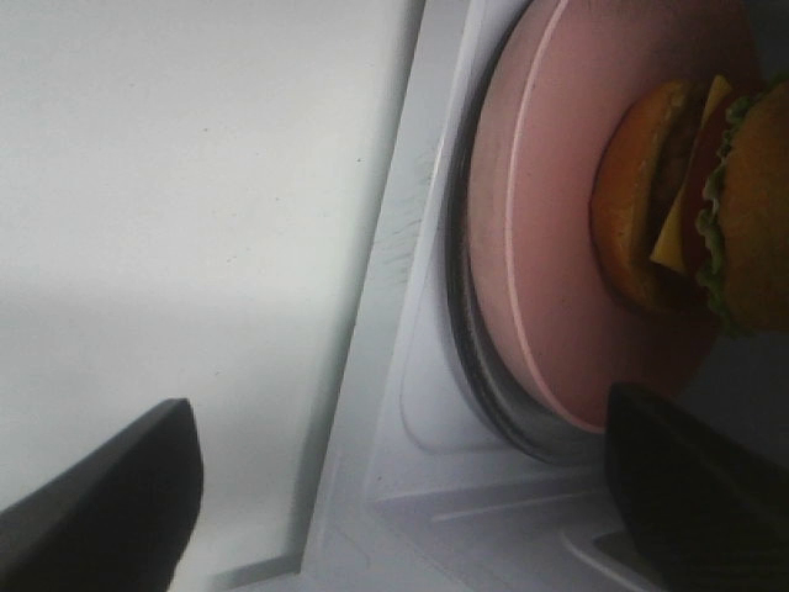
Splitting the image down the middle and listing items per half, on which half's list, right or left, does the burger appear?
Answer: right
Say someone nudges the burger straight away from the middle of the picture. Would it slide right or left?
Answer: right
